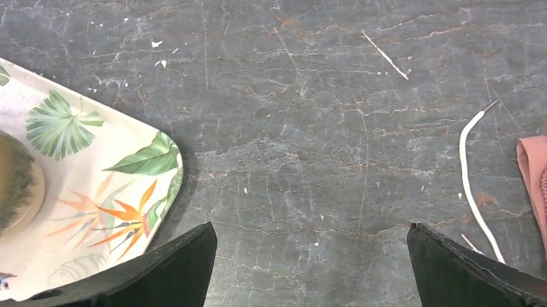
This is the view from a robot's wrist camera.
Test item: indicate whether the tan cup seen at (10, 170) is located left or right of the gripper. My answer: left.
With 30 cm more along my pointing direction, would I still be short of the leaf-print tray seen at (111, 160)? no
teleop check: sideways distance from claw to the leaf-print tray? I'd say 18.5 cm to the left.
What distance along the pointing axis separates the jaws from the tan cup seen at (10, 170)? It's 8.1 cm.
